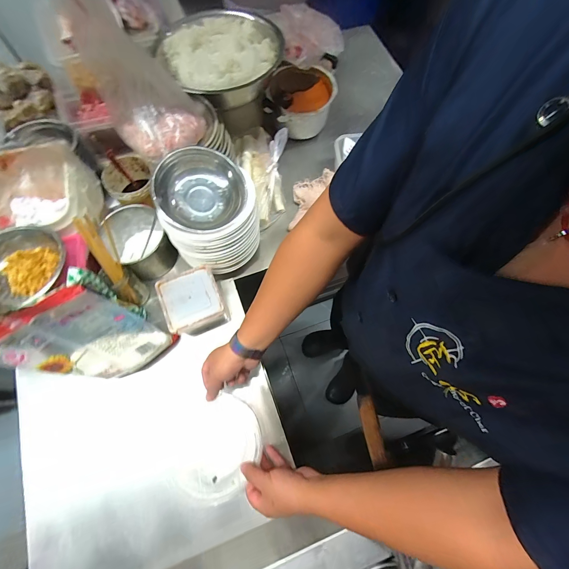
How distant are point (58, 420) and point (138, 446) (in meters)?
0.171

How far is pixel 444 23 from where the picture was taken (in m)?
0.213

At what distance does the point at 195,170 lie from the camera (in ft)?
1.949

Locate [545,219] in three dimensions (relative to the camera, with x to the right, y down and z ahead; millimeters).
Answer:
(161, -40, 175)

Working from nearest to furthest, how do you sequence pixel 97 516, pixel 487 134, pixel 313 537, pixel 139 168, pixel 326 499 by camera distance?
1. pixel 487 134
2. pixel 326 499
3. pixel 313 537
4. pixel 97 516
5. pixel 139 168

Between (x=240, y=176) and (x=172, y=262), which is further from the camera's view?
(x=172, y=262)

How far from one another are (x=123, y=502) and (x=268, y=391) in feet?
1.124

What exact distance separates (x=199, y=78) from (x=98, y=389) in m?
0.735

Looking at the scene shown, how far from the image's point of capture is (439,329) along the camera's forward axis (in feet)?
0.905

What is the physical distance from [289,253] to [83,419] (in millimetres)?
569

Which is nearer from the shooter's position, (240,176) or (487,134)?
(487,134)

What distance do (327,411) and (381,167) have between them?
4.071ft

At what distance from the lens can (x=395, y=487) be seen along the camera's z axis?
33.1 cm

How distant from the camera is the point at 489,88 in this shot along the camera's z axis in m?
0.197

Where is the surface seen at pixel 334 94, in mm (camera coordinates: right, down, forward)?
(142, -539, 802)

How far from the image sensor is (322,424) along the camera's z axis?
1285 mm

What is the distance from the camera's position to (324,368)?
54.77 inches

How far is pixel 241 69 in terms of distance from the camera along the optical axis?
67.4 centimetres

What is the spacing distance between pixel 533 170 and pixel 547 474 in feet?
0.746

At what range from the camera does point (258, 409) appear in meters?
0.603

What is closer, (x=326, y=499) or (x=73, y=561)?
(x=326, y=499)

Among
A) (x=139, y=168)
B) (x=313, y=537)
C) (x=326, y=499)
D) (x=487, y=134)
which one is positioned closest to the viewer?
(x=487, y=134)

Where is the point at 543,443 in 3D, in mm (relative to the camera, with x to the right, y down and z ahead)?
(198, 122, 217)
